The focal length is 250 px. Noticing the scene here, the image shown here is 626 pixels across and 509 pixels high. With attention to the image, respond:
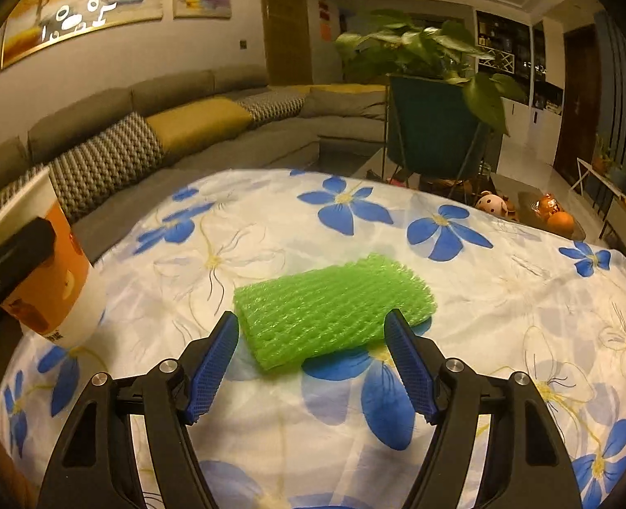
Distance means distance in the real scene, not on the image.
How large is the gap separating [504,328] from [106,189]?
118.7 centimetres

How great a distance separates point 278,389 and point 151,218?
0.270 metres

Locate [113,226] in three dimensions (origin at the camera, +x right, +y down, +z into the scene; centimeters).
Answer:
(-56.8, -8.0, 55.9)

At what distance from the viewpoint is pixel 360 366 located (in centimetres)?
12.9

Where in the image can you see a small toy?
[545, 214]

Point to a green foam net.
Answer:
[331,306]

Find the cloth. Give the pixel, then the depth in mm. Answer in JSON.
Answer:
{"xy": [496, 312], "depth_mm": 147}

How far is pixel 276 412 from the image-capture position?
0.107 m

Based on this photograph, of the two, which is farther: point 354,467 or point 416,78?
point 416,78

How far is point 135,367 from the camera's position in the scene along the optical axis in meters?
0.113

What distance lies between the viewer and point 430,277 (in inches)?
7.13

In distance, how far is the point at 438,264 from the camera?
191 mm

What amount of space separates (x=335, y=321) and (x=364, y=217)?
137 millimetres

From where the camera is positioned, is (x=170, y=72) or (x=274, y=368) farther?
(x=170, y=72)

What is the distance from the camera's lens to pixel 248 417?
0.104 meters

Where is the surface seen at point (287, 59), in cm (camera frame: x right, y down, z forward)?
(-27.0, -214.3, 219.0)

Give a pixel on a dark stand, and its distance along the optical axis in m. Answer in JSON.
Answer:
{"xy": [430, 119], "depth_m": 0.292}

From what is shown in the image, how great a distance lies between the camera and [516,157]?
233.5 centimetres

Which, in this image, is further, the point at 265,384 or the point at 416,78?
the point at 416,78

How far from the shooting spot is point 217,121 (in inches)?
46.52

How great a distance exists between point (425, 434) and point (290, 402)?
0.071 m
